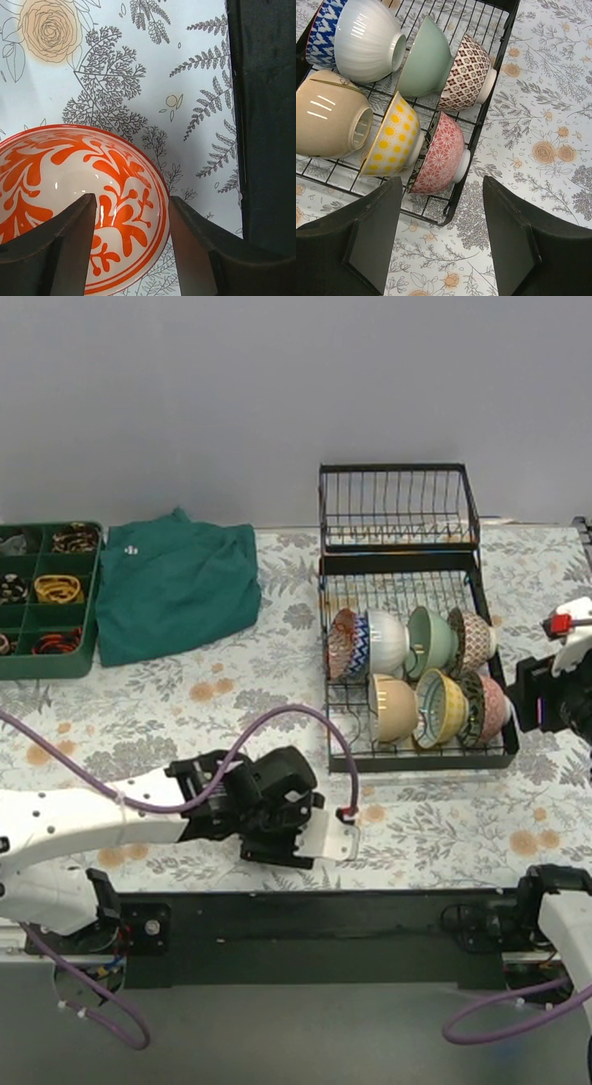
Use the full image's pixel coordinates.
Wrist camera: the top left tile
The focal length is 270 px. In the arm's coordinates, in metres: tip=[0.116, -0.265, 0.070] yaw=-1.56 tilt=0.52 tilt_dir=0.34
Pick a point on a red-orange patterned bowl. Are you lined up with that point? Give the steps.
Red-orange patterned bowl: at (43, 186)
Spot straight below the gripper: (138, 184)
Gap right in the image ≈ -0.064 m
Gap up in the image ≈ -0.007 m
Image right, in the arm's axes = (cos(yaw), sin(yaw)) = (cos(-1.56), sin(-1.56)) = (0.011, -1.000)
Image up, in the arm's axes = (-sin(yaw), cos(yaw)) = (1.000, 0.011)
Move = gap right × image right + gap up × image up = -0.064 × (0.011, -1.000) + (-0.007) × (1.000, 0.011) = (-0.008, 0.064) m
Goal = tip + move = (0.116, -0.265) + (-0.008, 0.064) = (0.108, -0.201) m
Distance to move = √((-0.008)² + 0.064²) = 0.064 m
Lined up (within 0.02 m)? 0.064 ≥ 0.02, so no
